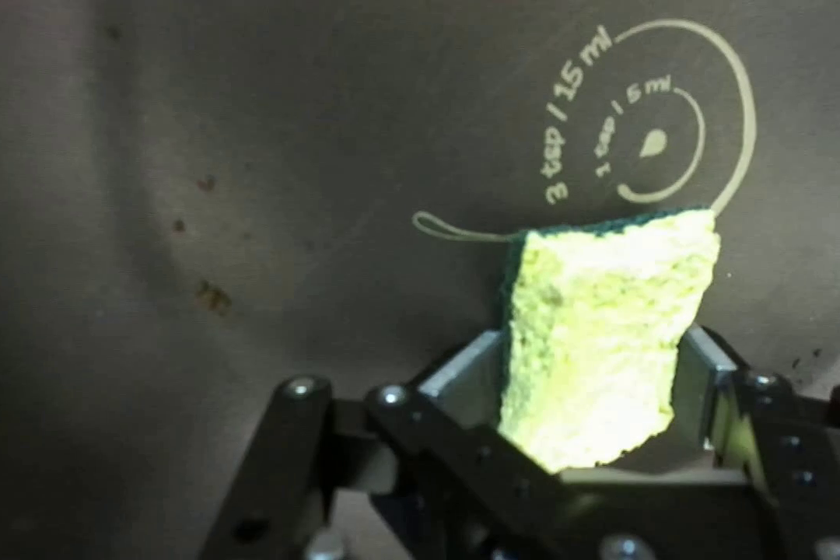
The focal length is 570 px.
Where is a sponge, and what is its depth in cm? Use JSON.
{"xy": [612, 311], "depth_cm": 13.7}
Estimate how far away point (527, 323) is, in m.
0.14
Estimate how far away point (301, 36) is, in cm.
11.6
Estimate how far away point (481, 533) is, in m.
0.09
